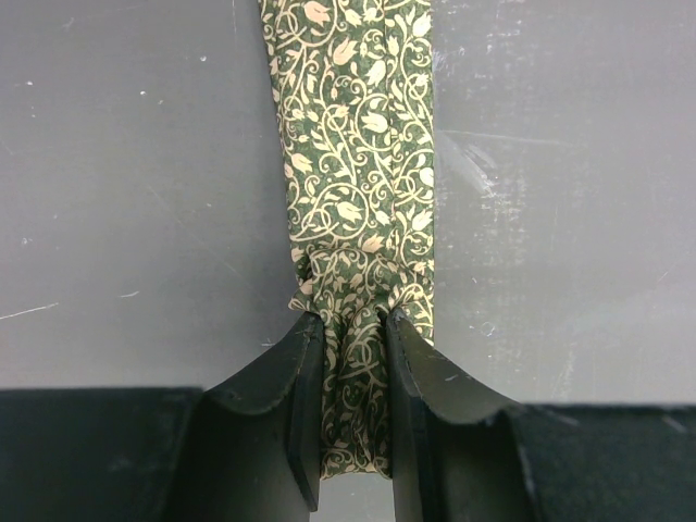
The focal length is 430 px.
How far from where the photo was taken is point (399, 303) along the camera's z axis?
14.2cm

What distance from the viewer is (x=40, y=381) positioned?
167mm

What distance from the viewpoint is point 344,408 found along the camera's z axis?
5.01 inches

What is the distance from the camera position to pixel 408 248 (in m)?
0.143

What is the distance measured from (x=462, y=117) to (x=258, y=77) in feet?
0.224

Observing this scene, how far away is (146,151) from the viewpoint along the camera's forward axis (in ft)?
0.477

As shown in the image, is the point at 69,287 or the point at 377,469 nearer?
the point at 377,469

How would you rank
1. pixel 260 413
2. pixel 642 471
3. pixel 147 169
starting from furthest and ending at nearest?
pixel 147 169 → pixel 260 413 → pixel 642 471

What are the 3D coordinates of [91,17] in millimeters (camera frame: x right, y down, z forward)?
(-85, -79, 136)

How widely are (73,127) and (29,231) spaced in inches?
1.65

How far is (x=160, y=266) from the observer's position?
155 millimetres

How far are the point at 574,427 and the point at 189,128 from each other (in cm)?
14.5

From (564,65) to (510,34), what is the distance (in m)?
0.020

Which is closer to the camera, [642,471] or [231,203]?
[642,471]

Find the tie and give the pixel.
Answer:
[359,164]

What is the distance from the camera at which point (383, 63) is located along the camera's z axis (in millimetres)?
131

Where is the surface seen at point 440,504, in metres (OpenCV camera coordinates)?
(0.013, 0.037, 0.064)

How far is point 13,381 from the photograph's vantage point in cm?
16.8
